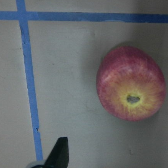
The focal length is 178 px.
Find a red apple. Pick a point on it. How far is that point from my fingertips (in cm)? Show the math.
Where the fingertips would meet: at (121, 140), depth ≈ 16.0 cm
Red apple: at (130, 83), depth ≈ 16.9 cm
Ahead = object depth - fingertip depth = 16.9 - 16.0 = 0.9 cm
Right of the fingertips ≈ 1.0 cm
Down from the fingertips ≈ -5.1 cm
Total distance = sqrt(ahead^2 + right^2 + down^2) = sqrt(0.9^2 + 1.0^2 + (-5.1)^2) = 5.3 cm
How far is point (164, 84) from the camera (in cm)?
17.6
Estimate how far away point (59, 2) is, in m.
0.202
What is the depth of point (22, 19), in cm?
20.7
